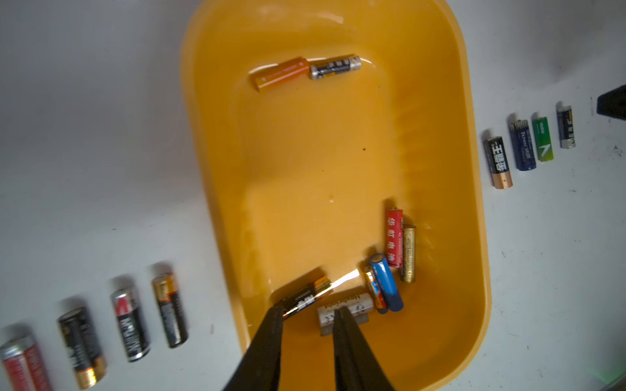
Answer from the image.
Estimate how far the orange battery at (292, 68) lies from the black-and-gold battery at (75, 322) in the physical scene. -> about 8.8 inches
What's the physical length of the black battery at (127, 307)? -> about 2.0 inches
